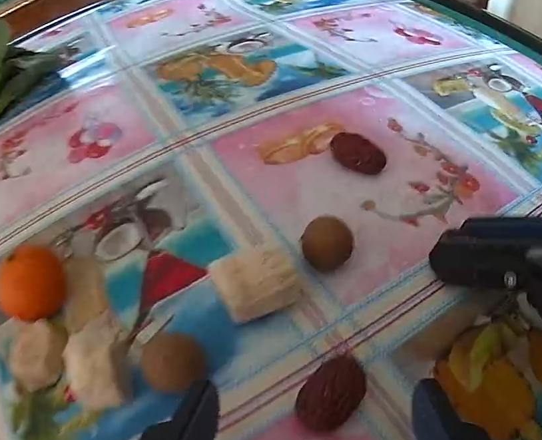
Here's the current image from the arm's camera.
- Please compute the straight-line distance between the surface at (286, 356) and the surface at (415, 261). (in cm)
- ~6.9 cm
- Between the surface at (305, 21) and the surface at (30, 435), how far is it (cm)?
- ~38.1 cm
- How long would a straight line from the surface at (363, 337) to the surface at (362, 37) be (cm)?
- ~28.1 cm
- In this photo, does the surface at (286, 356) lie less than 27 cm from the point the shot was taken from?
- Yes
- Tell me the distance from the viewpoint to the surface at (307, 437). (in cm)
- ~12.1 cm
- What's the z-distance of the surface at (30, 435) from the camera (cm)?
- ~12.4 cm
